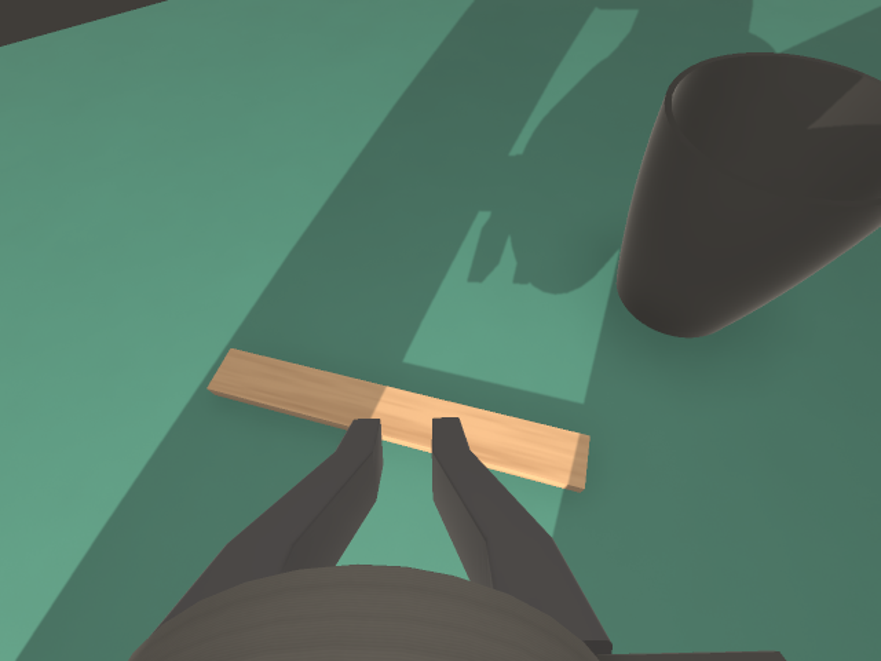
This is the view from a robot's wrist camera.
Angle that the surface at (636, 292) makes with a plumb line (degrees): 11
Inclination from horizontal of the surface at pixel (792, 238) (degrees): 86
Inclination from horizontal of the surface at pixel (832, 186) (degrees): 84
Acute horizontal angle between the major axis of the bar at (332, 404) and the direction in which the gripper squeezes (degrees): 16
